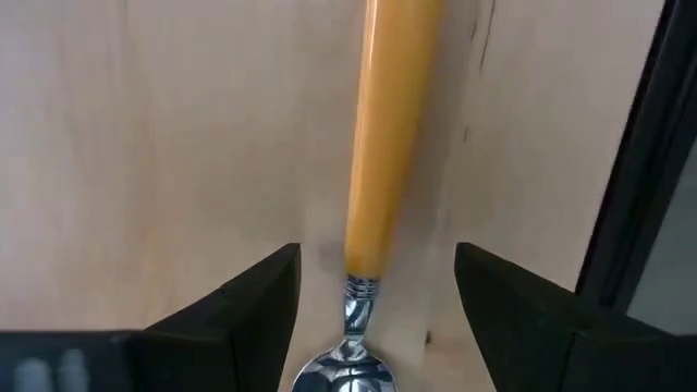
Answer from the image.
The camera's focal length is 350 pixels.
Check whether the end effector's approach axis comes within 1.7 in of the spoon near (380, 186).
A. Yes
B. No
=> A
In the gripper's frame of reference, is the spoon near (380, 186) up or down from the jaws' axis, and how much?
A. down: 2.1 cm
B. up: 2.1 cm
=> B
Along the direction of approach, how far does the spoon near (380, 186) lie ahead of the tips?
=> 0.8 cm
